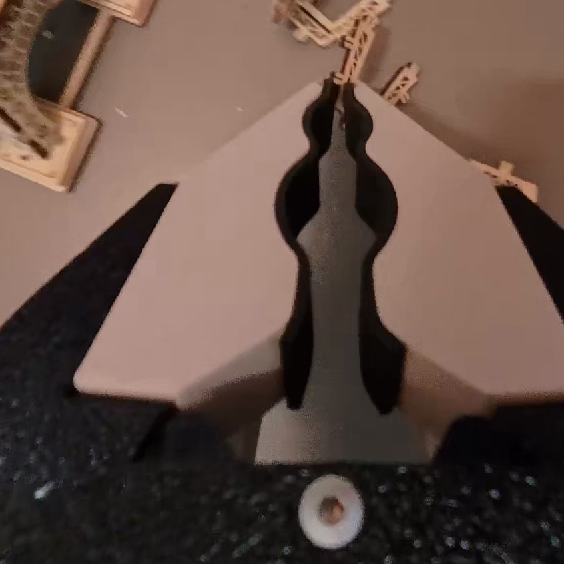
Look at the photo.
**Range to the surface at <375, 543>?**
Roughly 55 mm.

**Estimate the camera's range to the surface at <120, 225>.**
Roughly 91 mm.

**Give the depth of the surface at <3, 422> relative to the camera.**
Roughly 70 mm.

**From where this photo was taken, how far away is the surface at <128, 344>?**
Roughly 76 mm.

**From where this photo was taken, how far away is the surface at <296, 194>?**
Roughly 100 mm.

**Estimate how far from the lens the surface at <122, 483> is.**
Roughly 61 mm.

